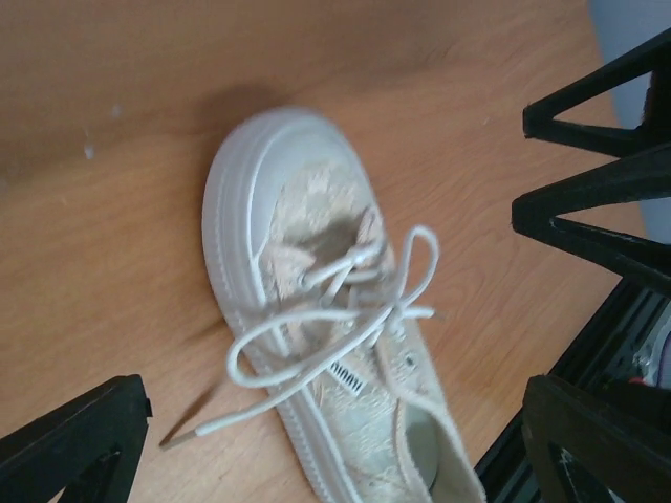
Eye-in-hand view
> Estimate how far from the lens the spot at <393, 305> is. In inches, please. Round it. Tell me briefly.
Roughly 8 inches from the viewpoint.
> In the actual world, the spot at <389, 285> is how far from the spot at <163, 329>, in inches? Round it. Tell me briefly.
Around 5 inches, point to point.
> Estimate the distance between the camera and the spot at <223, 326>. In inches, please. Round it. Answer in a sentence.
The camera is 9 inches from the spot at <223, 326>.
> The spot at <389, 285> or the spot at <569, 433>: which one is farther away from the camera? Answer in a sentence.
The spot at <389, 285> sits farther back.
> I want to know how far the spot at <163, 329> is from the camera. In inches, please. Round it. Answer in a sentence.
It's about 8 inches away.
